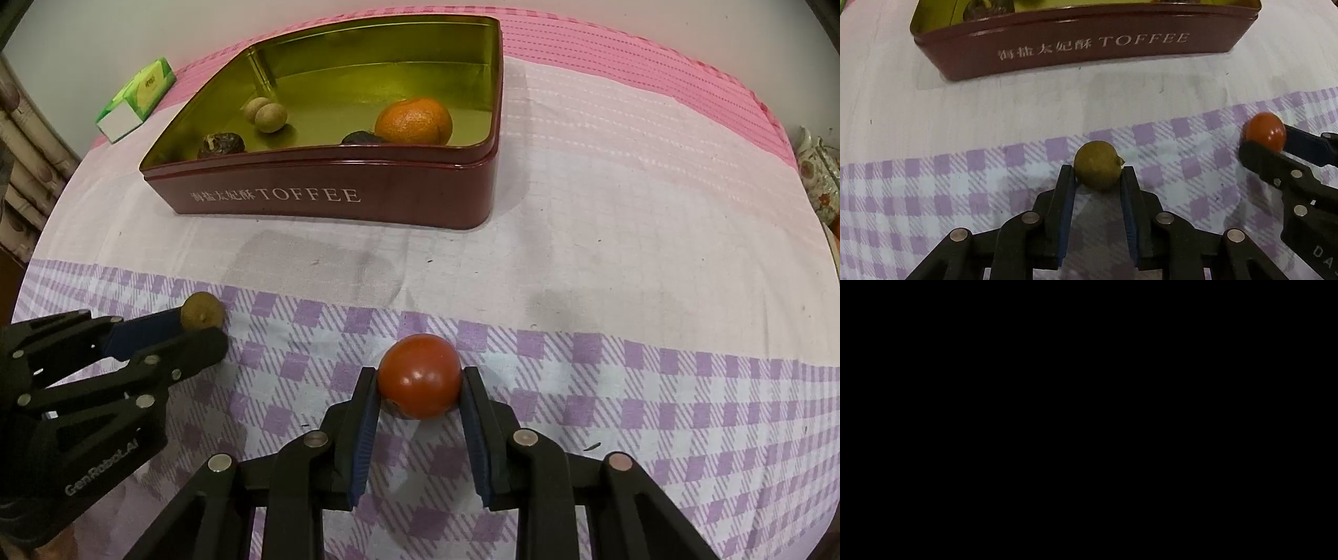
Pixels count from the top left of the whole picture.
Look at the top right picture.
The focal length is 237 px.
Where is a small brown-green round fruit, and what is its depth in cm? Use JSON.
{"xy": [1097, 164], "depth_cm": 11.1}
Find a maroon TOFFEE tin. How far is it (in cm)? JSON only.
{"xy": [1087, 42], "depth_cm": 13.5}
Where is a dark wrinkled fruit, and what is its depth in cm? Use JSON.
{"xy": [988, 4], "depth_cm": 13.9}
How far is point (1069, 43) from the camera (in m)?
0.13
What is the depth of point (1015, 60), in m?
0.14
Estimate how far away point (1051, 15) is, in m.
0.11
